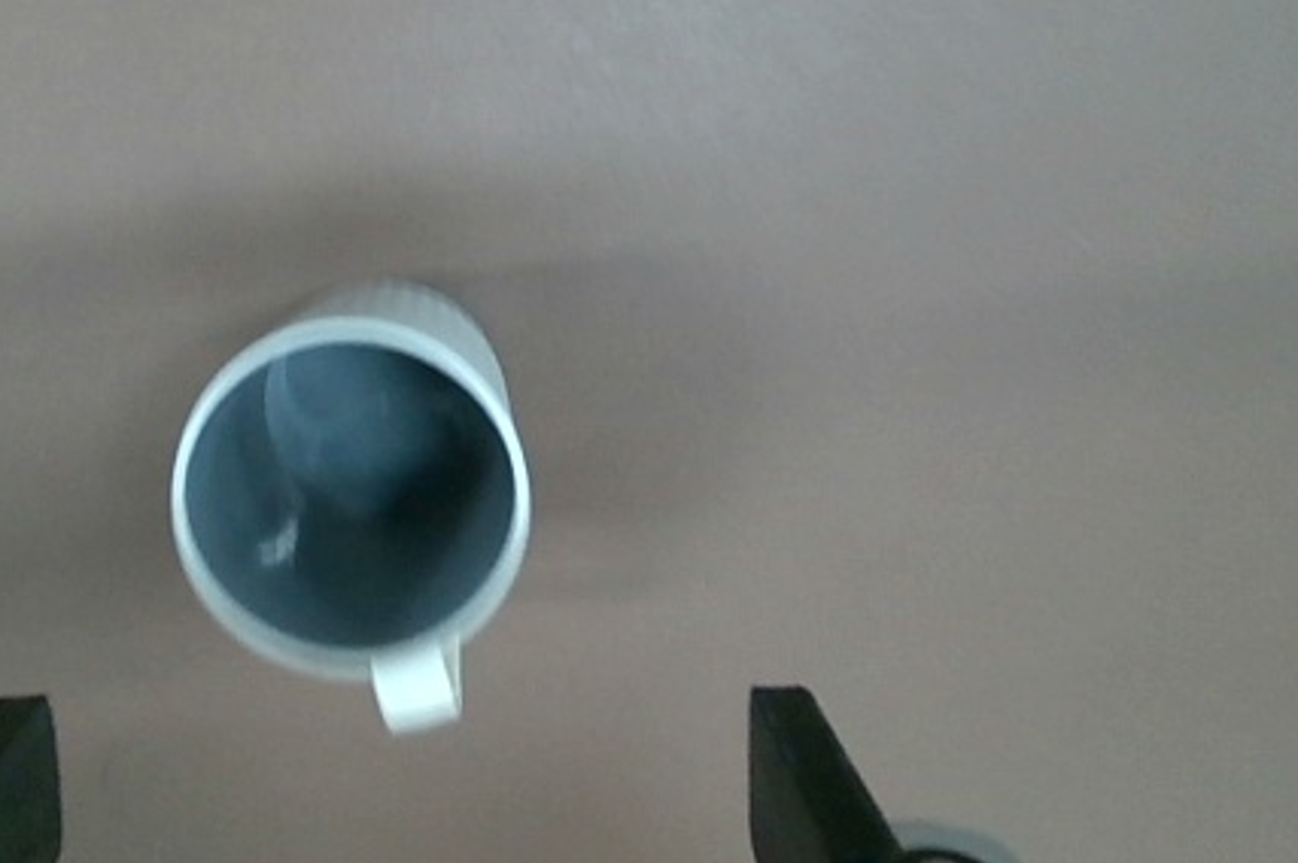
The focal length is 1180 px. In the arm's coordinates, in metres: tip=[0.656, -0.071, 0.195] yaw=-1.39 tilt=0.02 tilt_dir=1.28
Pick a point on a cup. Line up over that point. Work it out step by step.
Cup: at (348, 484)
Going straight down, the gripper lands at: (453, 415)
Error right in the image ≈ -0.032 m
Error up in the image ≈ -0.022 m
Image right, in the arm's axes = (cos(yaw), sin(yaw)) = (cos(-1.39), sin(-1.39)) = (0.180, -0.984)
Image up, in the arm's axes = (-sin(yaw), cos(yaw)) = (0.984, 0.180)
Move = error right * image right + error up * image up = -0.032 * (0.180, -0.984) + (-0.022) * (0.984, 0.180) = (-0.027, 0.028) m
Goal = tip + move = (0.656, -0.071) + (-0.027, 0.028) = (0.629, -0.043) m
Length of the move = sqrt((-0.027)^2 + 0.028^2) = 0.039 m
Lined up before moving (within 0.02 m)? 0.039 >= 0.02, so no
